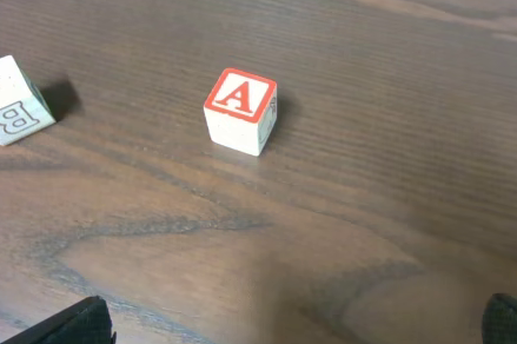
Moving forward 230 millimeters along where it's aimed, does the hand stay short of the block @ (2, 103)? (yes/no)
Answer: No
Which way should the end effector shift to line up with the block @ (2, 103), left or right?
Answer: left
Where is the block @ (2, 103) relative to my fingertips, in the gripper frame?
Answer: 147 millimeters to the left / 29 millimeters up / 119 millimeters forward
